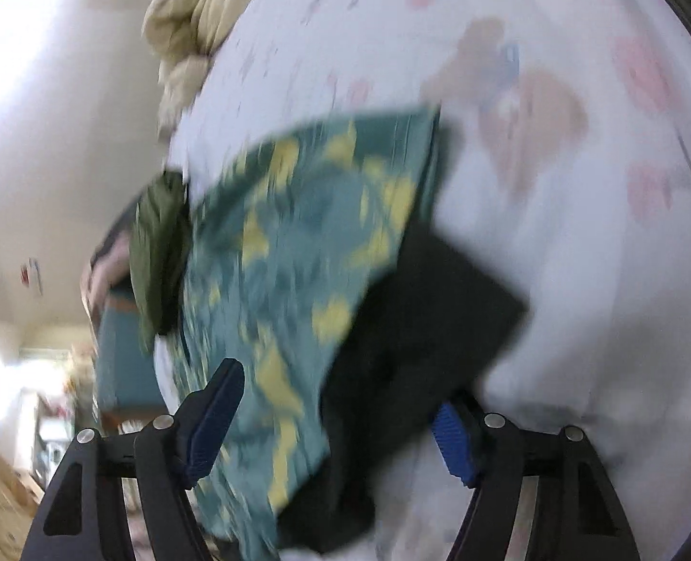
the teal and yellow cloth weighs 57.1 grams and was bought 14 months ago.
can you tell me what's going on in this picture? a two-fingered gripper is reaching for some crumpled fabric laid out on a pale floral sheet, with more cloth and blurry clutter in the background.
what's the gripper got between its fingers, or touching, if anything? its open fingers are around a bunched-up piece of cloth, with one tip right up against the dark part.
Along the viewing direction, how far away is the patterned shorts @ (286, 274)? about 7.0 in
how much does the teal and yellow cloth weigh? it weighs 57.1 grams.
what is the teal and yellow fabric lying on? it's lying on a whitish sheet with a faded flower print.
